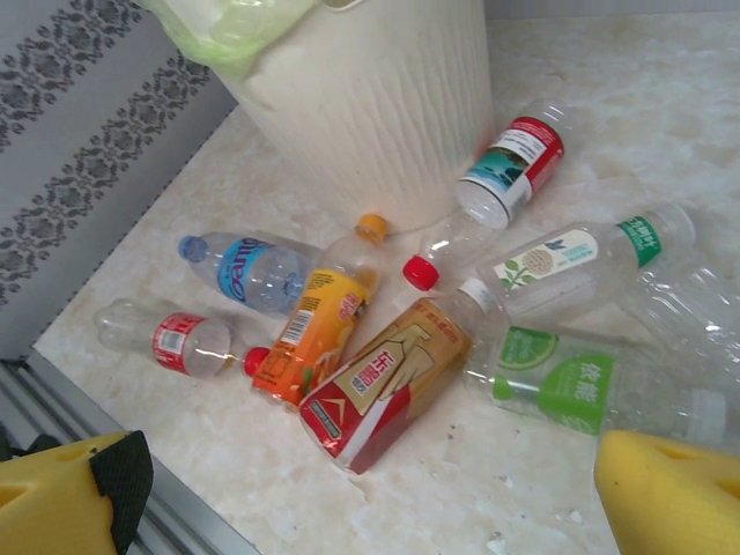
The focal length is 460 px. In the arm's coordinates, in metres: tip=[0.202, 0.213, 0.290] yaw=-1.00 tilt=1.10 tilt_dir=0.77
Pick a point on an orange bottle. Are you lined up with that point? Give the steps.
Orange bottle: pixel (318, 318)
Spot straight below the gripper: (519, 554)
Offset right in the image ≈ -0.133 m
Offset up in the image ≈ 0.180 m
Image right, in the arm's axes = (cos(yaw), sin(yaw)) = (cos(-1.00), sin(-1.00)) = (0.540, -0.841)
Image up, in the arm's axes = (-sin(yaw), cos(yaw)) = (0.841, 0.540)
Move = offset right × image right + offset up × image up = -0.133 × (0.540, -0.841) + 0.180 × (0.841, 0.540) = (0.080, 0.209) m
Target = tip + move = (0.202, 0.213) + (0.080, 0.209) = (0.282, 0.422) m
Length of the move = √(0.080² + 0.209²) = 0.224 m
Lined up (within 0.02 m)? 0.224 ≥ 0.02, so no
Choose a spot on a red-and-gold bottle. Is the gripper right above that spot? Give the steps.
Red-and-gold bottle: pixel (382, 387)
Spot straight below the gripper: (519, 554)
Offset right in the image ≈ -0.072 m
Offset up in the image ≈ 0.106 m
Image right, in the arm's axes = (cos(yaw), sin(yaw)) = (cos(-1.00), sin(-1.00)) = (0.540, -0.841)
Image up, in the arm's axes = (-sin(yaw), cos(yaw)) = (0.841, 0.540)
Move = offset right × image right + offset up × image up = -0.072 × (0.540, -0.841) + 0.106 × (0.841, 0.540) = (0.050, 0.118) m
Target = tip + move = (0.202, 0.213) + (0.050, 0.118) = (0.252, 0.331) m
Length of the move = √(0.050² + 0.118²) = 0.128 m
Lined up (within 0.02 m)? 0.128 ≥ 0.02, so no
